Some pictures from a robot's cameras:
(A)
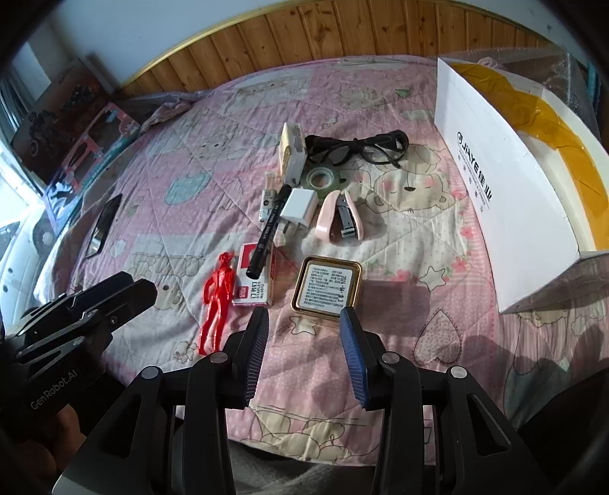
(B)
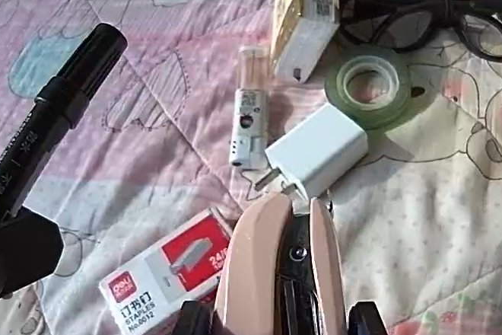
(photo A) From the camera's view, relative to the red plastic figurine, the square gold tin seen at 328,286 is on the right.
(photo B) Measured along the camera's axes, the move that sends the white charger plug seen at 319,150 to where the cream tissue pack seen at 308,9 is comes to 4 millimetres to the left, 72 millimetres up and 3 millimetres forward.
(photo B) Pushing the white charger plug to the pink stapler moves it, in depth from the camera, closer
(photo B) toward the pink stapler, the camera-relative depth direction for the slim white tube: closer
